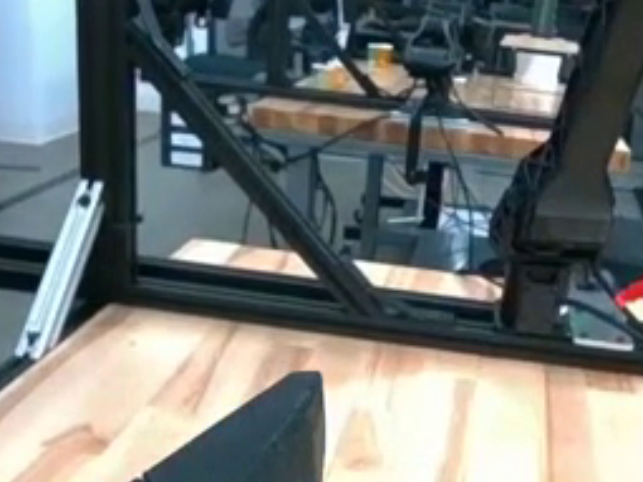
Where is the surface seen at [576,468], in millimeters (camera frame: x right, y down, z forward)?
(170, 151, 515)

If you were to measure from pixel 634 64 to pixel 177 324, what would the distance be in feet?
1.39

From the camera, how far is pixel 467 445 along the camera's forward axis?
1.769 feet

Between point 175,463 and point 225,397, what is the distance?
0.52 metres

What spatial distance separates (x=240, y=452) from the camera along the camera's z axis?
79 millimetres

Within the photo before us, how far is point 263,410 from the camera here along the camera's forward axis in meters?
0.09

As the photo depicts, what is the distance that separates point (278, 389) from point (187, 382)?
530 millimetres

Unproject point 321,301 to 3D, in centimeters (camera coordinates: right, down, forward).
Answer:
(0.3, 5.5, 73.5)

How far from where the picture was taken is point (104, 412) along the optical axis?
567 mm

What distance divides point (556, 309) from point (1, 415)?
42.0cm

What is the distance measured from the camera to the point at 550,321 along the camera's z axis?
2.180 feet

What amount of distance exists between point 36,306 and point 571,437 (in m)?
0.42

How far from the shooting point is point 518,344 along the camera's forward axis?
66.9cm

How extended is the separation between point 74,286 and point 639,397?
466 millimetres

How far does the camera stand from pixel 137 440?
0.53 meters

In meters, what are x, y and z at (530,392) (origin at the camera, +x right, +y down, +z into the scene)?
(0.165, 0.118, 0.613)

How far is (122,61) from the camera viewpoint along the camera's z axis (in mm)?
712

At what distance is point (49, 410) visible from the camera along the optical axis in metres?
0.57
